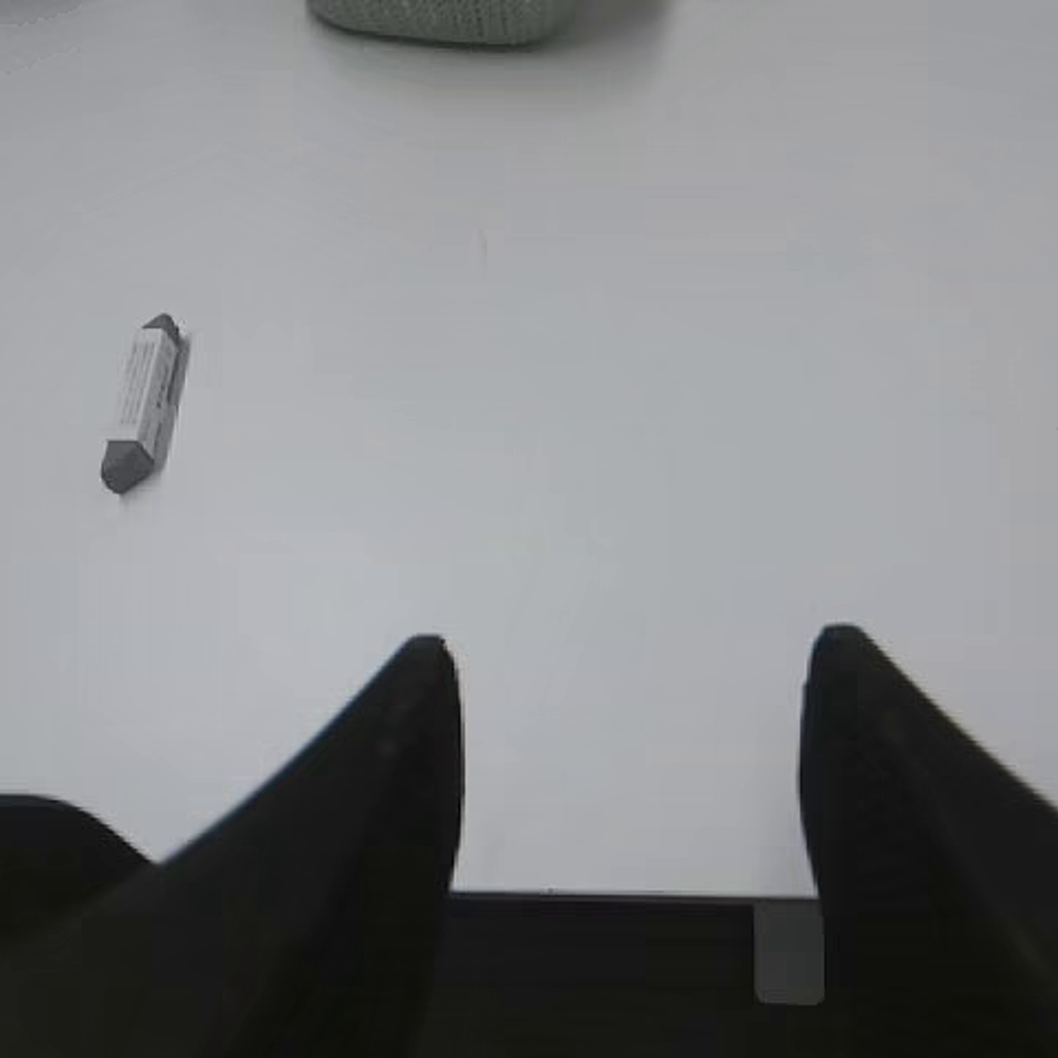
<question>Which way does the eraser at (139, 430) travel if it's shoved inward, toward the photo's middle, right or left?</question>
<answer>Right.</answer>
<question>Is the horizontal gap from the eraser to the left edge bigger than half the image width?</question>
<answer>No.</answer>
